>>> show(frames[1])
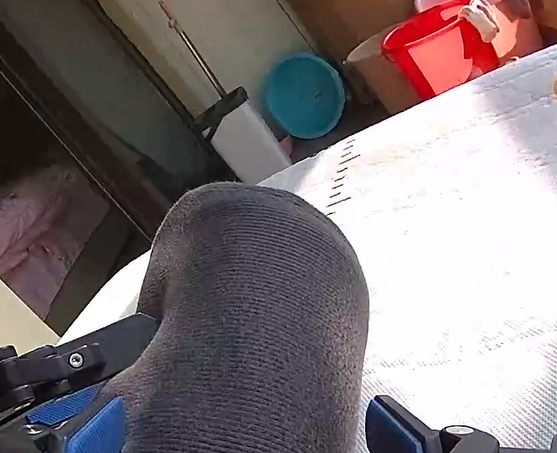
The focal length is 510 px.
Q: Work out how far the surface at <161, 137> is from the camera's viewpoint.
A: ~2.30 m
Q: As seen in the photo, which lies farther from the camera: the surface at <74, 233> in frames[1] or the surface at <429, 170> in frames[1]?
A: the surface at <74, 233> in frames[1]
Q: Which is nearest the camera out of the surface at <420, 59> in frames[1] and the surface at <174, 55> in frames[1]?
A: the surface at <420, 59> in frames[1]
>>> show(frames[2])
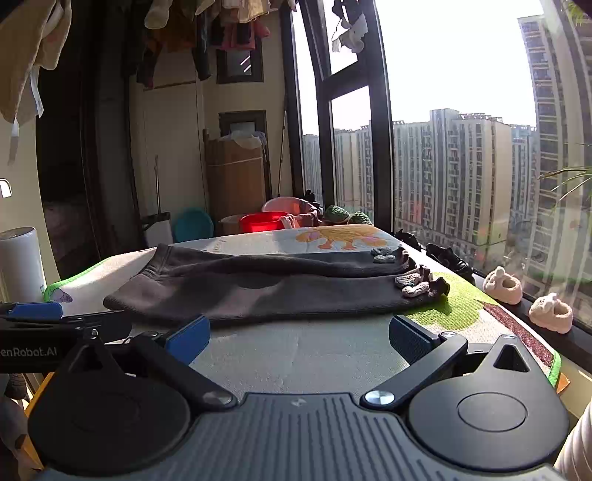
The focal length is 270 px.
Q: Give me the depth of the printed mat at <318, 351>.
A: ~0.25 m
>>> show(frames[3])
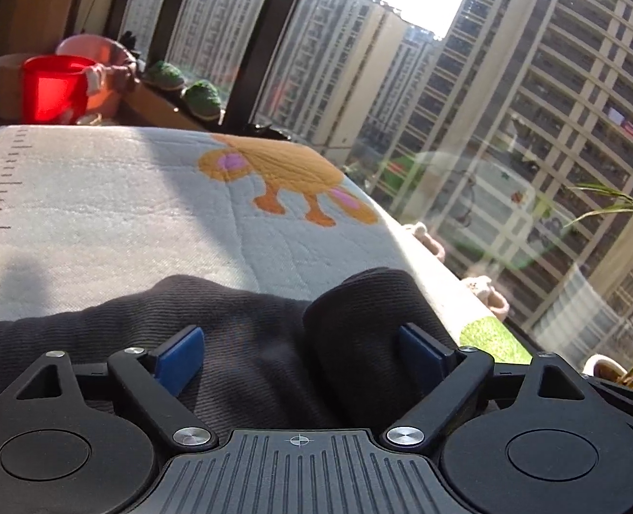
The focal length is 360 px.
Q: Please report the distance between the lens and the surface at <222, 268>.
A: ~0.23 m
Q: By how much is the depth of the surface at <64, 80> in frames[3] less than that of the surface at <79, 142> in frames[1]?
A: 0.59 m
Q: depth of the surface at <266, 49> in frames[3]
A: ~1.07 m
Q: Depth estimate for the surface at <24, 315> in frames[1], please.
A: ~0.82 m
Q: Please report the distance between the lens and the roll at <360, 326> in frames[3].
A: ~0.15 m
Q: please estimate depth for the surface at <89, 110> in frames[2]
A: ~1.15 m
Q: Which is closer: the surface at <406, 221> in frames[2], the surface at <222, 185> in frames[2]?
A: the surface at <406, 221> in frames[2]
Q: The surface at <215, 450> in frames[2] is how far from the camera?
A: ~0.04 m
